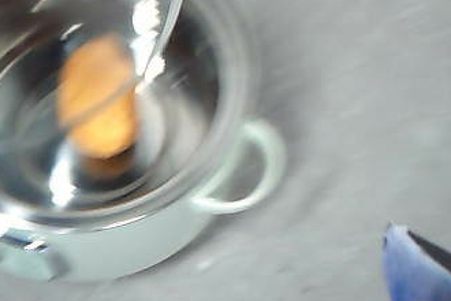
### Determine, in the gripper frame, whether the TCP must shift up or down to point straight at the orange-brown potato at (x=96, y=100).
down

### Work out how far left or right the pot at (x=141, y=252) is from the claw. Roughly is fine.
1 inch left

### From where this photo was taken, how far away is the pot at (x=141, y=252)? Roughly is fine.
17 inches

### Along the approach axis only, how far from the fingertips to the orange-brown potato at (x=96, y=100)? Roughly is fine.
12 inches

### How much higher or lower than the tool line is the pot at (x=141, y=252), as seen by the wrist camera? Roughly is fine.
7 inches down

